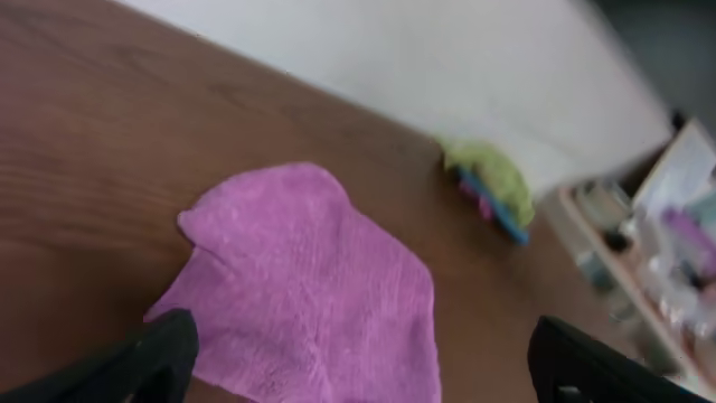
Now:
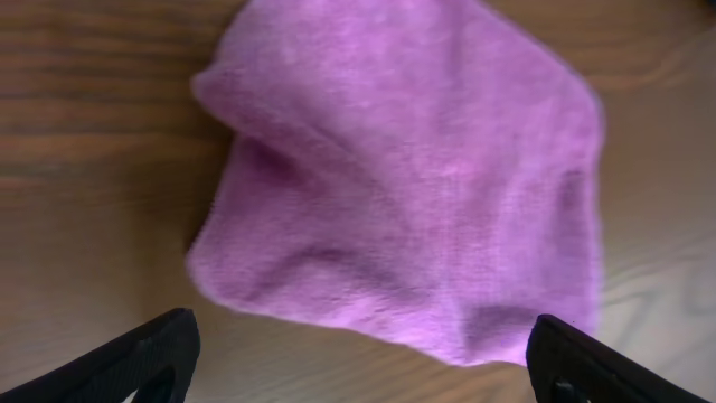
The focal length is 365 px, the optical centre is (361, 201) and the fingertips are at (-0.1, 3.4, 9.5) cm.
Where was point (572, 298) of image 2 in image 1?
[421, 401]
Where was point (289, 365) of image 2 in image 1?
out of view
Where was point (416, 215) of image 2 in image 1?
[304, 323]
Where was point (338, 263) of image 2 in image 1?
[246, 339]
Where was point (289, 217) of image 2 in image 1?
[216, 307]
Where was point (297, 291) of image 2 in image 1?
[216, 353]
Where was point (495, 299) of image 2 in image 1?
[363, 397]
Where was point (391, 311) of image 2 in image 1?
[280, 376]
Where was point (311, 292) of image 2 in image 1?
[225, 355]
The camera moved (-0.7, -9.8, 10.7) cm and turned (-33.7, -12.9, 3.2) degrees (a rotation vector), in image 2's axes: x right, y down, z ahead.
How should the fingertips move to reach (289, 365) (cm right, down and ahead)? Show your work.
Match in image 1: out of view, so can't triangulate
Depth ≈ 18.3 cm
Right of the camera = (x − centre x) × depth ÷ focal length = (289 − 361) × 18.3 ÷ 365 = -3.6 cm
Down from the camera = (y − centre y) × depth ÷ focal length = (365 − 201) × 18.3 ÷ 365 = 8.2 cm
From the fingertips = (right, down, depth) − fingertips = (-3.6, 8.2, 18.3) − (-0.1, 3.4, 9.5) = (-3.5, 4.8, 8.8) cm
Between the fingers? no
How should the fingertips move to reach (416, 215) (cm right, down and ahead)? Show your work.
Match in image 1: (304, 323)
Lens distortion: small
Without the rotation = (304, 323) rotated by (33.7, 12.9, -3.2) degrees = (390, 101)
Parallax in y = 101 − 215 = -114 px
Pixels from centre = 101 − 201 = -100 px
Depth = (focal length × move down − pixels from centre × move ahead) ÷ parallax = (365 × (-9.8) − (-100) × 10.7) ÷ (-114) = (-3577 − (-1070)) ÷ (-114) = -2507 ÷ (-114) = 22.0 cm
Right of the camera = (x − centre x) × depth ÷ focal length = (416 − 361) × 22.0 ÷ 365 = 3.3 cm
Down from the camera = (y − centre y) × depth ÷ focal length = (215 − 201) × 22.0 ÷ 365 = 0.8 cm
From the fingertips = (right, down, depth) − fingertips = (3.3, 0.8, 22.0) − (-0.1, 3.4, 9.5) = (3.4, -2.6, 12.5) cm
Between the fingers? no
